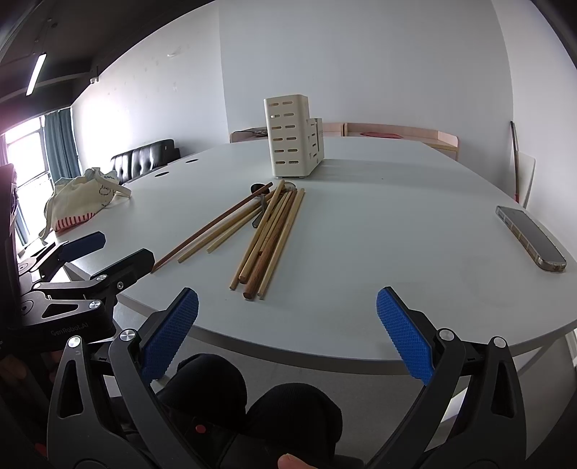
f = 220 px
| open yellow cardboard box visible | N |
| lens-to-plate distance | Not visible |
| viewer distance to point (360, 78) | 131 centimeters |
| estimated depth of point (370, 259) | 20 centimeters |
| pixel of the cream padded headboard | Not in view |
